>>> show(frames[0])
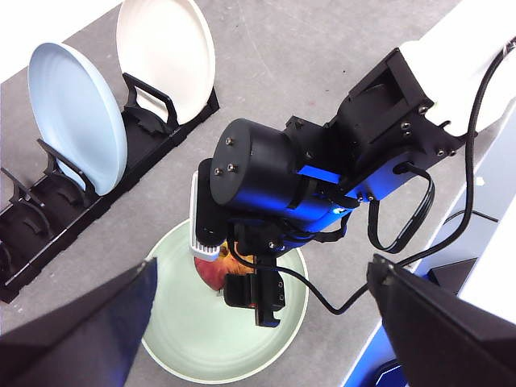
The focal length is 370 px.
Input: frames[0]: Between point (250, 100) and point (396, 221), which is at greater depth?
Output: point (250, 100)
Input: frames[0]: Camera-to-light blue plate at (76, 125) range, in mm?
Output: 506 millimetres
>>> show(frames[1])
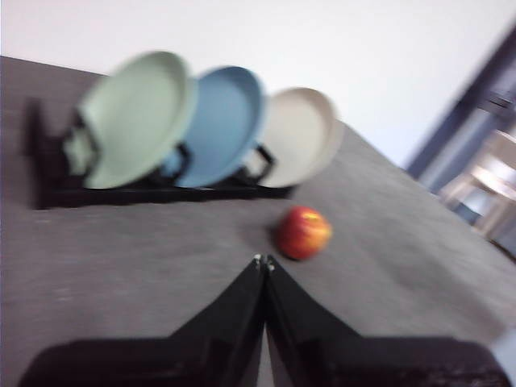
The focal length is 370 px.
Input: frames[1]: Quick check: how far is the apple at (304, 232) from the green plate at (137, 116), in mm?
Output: 279 millimetres
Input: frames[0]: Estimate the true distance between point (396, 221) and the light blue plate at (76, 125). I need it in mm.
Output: 447 millimetres
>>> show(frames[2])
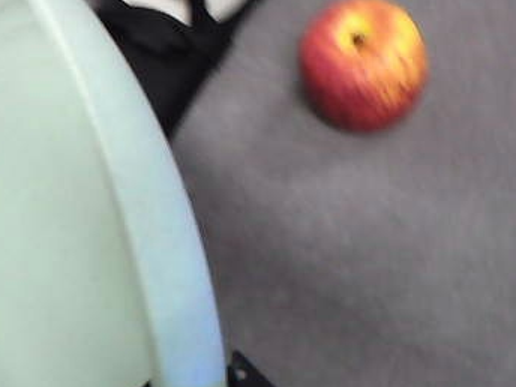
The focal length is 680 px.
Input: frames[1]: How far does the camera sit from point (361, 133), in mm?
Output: 1310 millimetres
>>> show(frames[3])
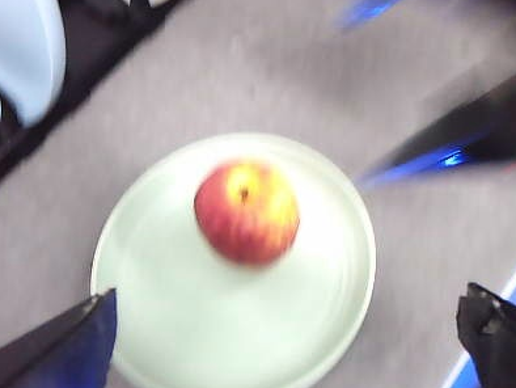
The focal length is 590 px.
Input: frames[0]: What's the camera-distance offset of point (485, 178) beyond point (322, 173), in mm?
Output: 1117 millimetres
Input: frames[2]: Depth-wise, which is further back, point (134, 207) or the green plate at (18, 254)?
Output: the green plate at (18, 254)
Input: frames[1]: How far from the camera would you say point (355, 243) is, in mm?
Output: 650 millimetres
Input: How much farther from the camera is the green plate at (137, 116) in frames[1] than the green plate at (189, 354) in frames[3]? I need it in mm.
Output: 84 millimetres
